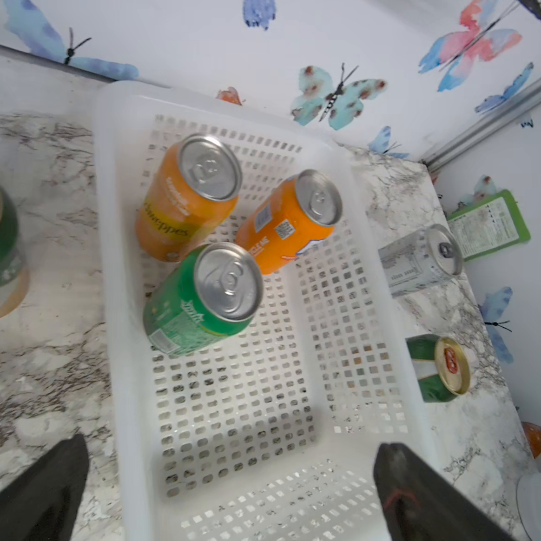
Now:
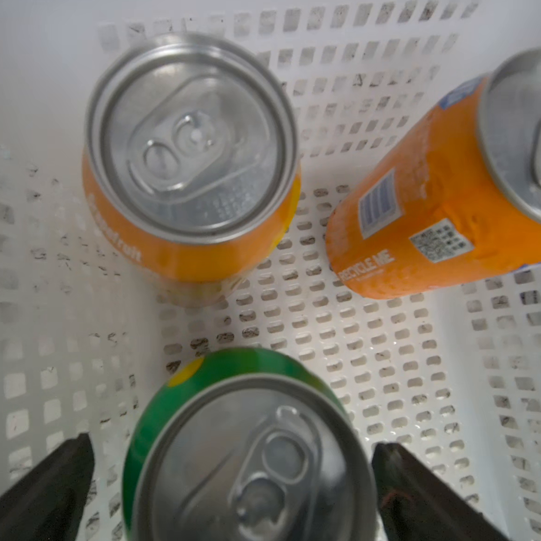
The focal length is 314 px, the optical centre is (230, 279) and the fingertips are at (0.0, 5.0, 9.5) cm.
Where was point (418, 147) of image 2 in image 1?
[277, 194]
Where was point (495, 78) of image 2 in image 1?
[300, 175]
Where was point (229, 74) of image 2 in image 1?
[221, 152]
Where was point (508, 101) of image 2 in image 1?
[303, 184]
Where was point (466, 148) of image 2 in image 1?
[292, 195]
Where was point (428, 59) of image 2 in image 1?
[283, 164]
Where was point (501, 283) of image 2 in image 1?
[309, 261]
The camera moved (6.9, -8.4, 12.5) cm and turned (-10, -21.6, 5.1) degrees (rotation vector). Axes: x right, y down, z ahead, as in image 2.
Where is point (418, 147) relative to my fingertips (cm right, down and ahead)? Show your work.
In image 1: (277, 194)
Lens distortion: small, but non-square pixels can throw off triangulation
Depth by eye ≈ 10.9 cm
Right of the camera ≈ 6.6 cm
Down from the camera ≈ -4.3 cm
Offset = (right, down, depth) - fingertips = (6.6, -4.3, 10.9) - (0.0, 5.0, 9.5) = (6.6, -9.3, 1.4) cm
Between the fingers? no
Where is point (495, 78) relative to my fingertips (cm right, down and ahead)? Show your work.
In image 1: (300, 175)
Lens distortion: small
With the camera's turn undone = (300, 175) rotated by (10, 21.6, -5.1) degrees = (441, 69)
Shift in x = 441 - 495 = -54 px
Pixels from centre = 441 - 230 = 211 px
Depth = (focal length * move right - pixels from centre * move ahead) / shift = (314 * 6.9 - 211 * 12.5) / (-54) = (2166.6 - 2637.5) / (-54) = -470.9 / (-54) = 8.7 cm
Right of the camera ≈ 7.4 cm
Down from the camera ≈ -5.2 cm
Offset = (right, down, depth) - fingertips = (7.4, -5.2, 8.7) - (0.0, 5.0, 9.5) = (7.4, -10.2, -0.8) cm
Between the fingers? no
